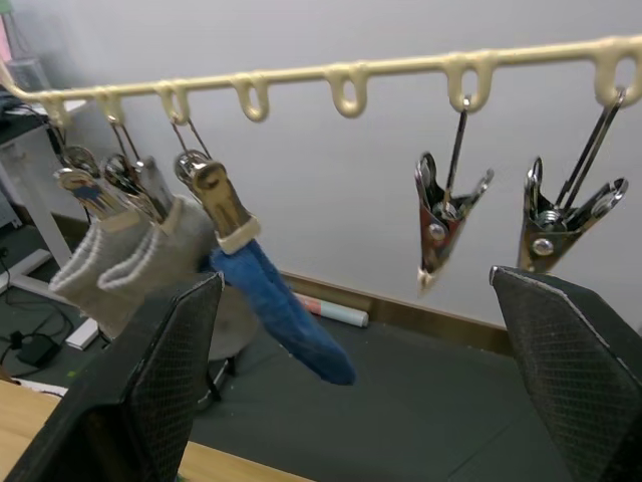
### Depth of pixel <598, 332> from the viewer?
Roughly 68 millimetres from the viewpoint.

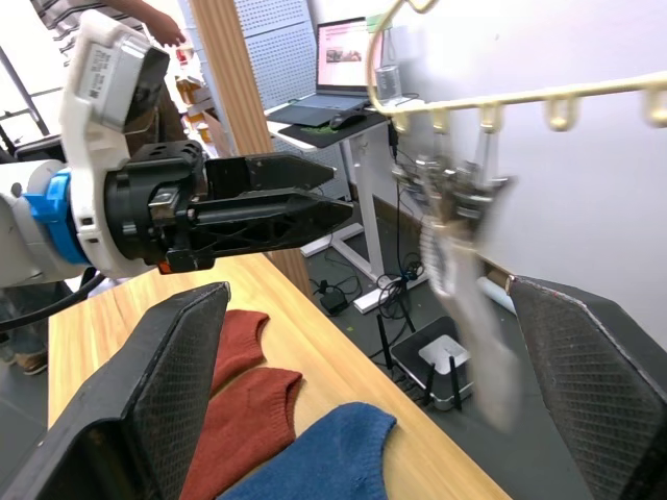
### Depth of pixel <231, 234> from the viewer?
Roughly 177 millimetres from the viewpoint.

